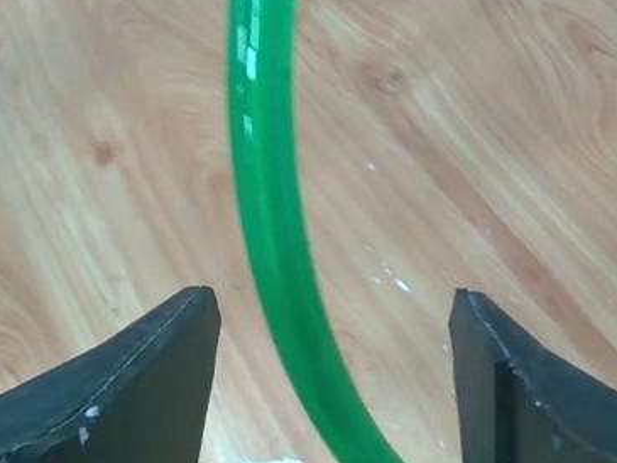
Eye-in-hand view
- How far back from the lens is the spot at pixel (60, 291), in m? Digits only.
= 0.405
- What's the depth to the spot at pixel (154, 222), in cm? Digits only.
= 40.9
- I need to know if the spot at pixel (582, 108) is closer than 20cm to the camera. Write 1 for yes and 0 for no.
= 0
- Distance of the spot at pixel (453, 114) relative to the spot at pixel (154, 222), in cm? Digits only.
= 17.6
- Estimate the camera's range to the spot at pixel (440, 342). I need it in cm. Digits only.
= 34.4
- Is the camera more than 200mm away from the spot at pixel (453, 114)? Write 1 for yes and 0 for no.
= 1
